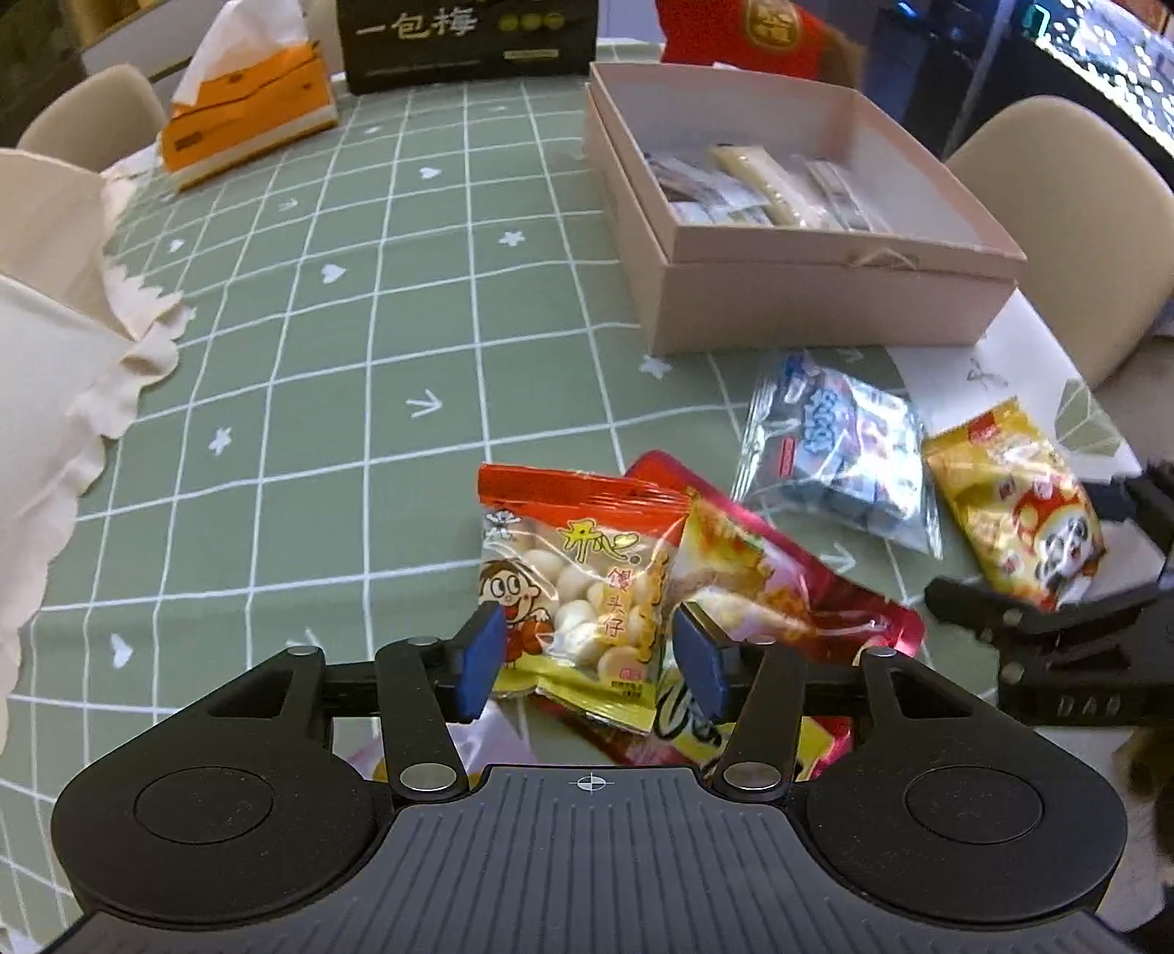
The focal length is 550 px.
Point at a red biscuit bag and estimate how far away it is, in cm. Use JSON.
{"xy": [577, 551], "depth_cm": 16.9}
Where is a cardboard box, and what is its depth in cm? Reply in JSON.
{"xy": [706, 286], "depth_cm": 19.9}
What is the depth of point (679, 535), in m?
0.174
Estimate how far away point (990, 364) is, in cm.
24.5
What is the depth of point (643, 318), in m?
0.235
